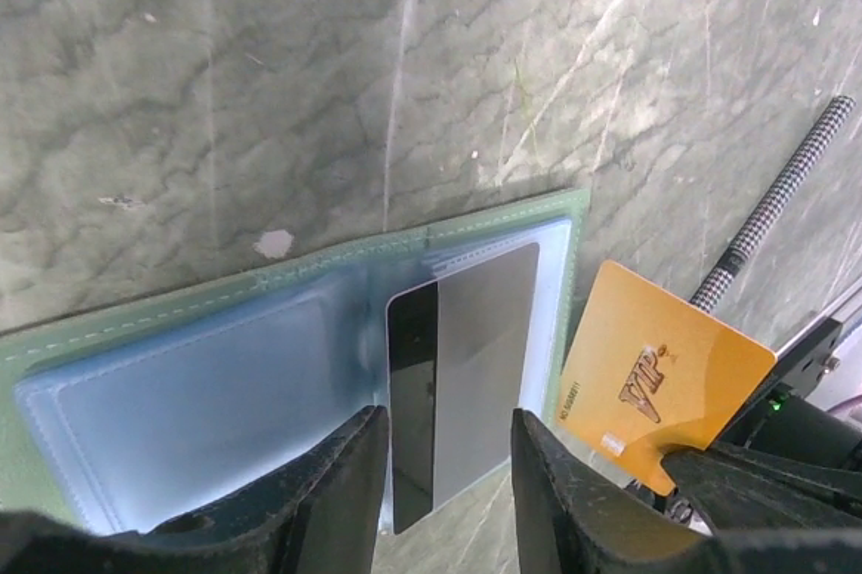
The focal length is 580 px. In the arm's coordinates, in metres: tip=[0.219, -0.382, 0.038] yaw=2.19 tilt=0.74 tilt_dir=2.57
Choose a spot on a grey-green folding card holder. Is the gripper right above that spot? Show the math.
Grey-green folding card holder: pixel (150, 406)
Where the gripper would land: (430, 385)
Offset right in the image ≈ -0.065 m
Offset up in the image ≈ 0.024 m (measured parallel to the ground, though from here the point appears below the landing spot)
Image right, in the arm's axes = (cos(yaw), sin(yaw)) = (cos(2.19), sin(2.19)) = (-0.580, 0.814)
Image up, in the arm's axes = (-sin(yaw), cos(yaw)) = (-0.814, -0.580)
Move = offset right × image right + offset up × image up = -0.065 × (-0.580, 0.814) + 0.024 × (-0.814, -0.580) = (0.018, -0.067) m
New position = tip + move = (0.219, -0.382) + (0.018, -0.067) = (0.237, -0.449) m
Length of the move = √(0.018² + (-0.067)²) = 0.069 m
Lined up (within 0.02 m)? 0.069 ≥ 0.02, so no
